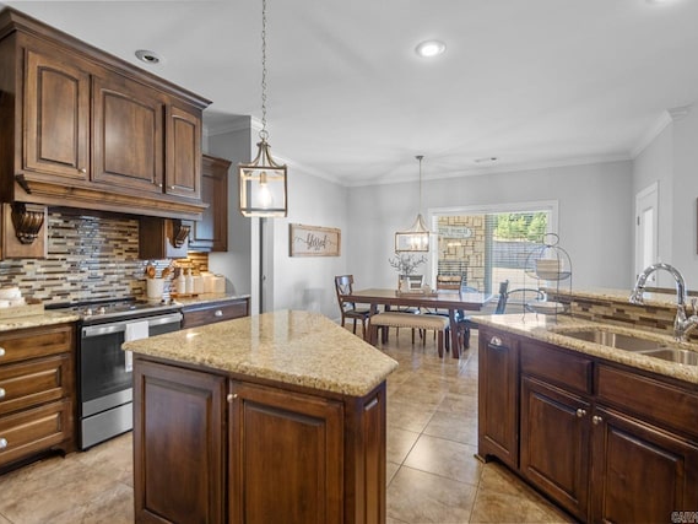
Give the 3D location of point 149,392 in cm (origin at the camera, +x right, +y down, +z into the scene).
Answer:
(-90, 59, 165)

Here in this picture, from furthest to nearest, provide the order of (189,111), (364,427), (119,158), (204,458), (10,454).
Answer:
(189,111), (119,158), (10,454), (204,458), (364,427)

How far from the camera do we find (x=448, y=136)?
460cm

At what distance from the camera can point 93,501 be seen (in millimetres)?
2014

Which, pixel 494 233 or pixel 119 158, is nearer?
pixel 119 158

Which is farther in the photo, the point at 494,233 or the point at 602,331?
the point at 494,233

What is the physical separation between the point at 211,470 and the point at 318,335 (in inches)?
28.9

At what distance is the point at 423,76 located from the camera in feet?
9.95

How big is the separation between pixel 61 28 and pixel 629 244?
669 centimetres

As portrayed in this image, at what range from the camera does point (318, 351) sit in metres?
1.58

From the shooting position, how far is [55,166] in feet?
7.95

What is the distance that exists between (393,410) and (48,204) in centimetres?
301

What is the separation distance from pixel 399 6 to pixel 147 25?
5.19 feet

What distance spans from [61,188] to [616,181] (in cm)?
655

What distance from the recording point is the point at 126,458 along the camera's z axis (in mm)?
2450

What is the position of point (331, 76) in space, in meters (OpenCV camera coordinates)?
(-0.14, -1.51, 3.01)

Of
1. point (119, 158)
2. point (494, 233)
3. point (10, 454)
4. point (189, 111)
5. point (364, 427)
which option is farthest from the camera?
point (494, 233)

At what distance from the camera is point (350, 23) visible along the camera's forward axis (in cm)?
233

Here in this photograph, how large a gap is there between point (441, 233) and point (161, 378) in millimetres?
5834

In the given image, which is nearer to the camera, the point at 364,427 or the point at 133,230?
the point at 364,427

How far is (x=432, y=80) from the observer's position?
10.2 feet

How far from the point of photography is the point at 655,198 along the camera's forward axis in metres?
4.25

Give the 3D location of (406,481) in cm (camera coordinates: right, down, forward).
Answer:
(34, 132, 223)
